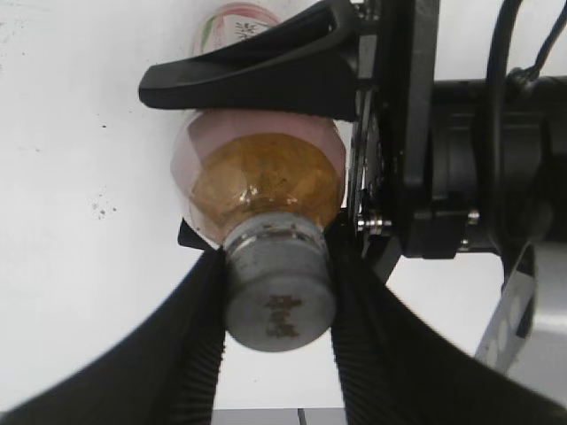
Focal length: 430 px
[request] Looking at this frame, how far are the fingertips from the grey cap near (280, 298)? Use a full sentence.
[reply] Right now, the grey cap near (280, 298) is 1.9cm from the gripper tips.
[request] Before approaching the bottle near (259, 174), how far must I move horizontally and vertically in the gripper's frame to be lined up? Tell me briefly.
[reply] Shift 0.6cm to the left and 2.5cm up.
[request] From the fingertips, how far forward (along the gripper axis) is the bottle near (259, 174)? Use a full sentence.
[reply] The fingertips would come level with the bottle near (259, 174) after a forward move of 2.1cm.
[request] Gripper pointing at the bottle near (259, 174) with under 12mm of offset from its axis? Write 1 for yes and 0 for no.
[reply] 0
